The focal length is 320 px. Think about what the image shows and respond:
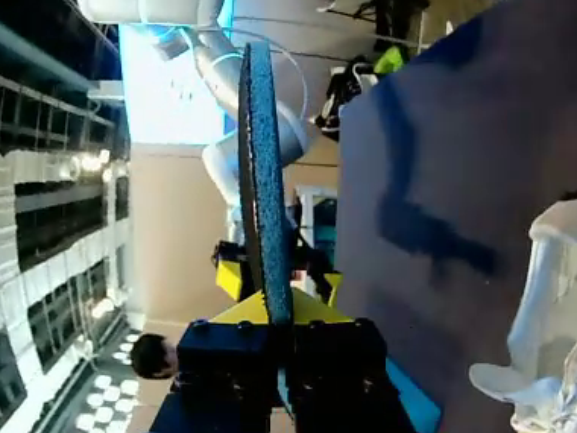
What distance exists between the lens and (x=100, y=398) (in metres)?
5.015

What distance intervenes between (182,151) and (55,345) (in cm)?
565.1

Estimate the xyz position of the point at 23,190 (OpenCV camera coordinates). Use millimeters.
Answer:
(-4445, -221, 4044)

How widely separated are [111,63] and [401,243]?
7.431m

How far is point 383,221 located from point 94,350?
7746 millimetres

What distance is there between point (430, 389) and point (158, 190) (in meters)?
2.261

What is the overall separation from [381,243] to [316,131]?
5.333 ft

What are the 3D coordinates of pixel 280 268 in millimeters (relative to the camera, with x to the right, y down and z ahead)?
(-2, 14, 89)

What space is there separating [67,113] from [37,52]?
1808 mm

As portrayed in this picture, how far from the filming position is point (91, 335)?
6002mm

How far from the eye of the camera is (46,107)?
4.411m

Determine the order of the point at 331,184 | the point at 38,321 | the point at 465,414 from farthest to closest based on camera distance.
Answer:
1. the point at 38,321
2. the point at 331,184
3. the point at 465,414

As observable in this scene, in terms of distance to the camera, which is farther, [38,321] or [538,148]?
[38,321]

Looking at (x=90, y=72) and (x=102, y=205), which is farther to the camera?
(x=102, y=205)

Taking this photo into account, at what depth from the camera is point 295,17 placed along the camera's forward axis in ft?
6.128

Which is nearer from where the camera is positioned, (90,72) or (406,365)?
(406,365)

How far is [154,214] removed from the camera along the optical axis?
7.755ft

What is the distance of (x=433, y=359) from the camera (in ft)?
1.609

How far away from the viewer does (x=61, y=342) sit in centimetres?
506.3

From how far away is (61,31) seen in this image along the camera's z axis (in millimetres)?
4066

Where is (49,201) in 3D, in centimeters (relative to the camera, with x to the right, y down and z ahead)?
(-436.5, -9.1, 470.5)

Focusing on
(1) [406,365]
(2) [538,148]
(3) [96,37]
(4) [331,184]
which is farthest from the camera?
(3) [96,37]

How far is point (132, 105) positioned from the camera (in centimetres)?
172.0
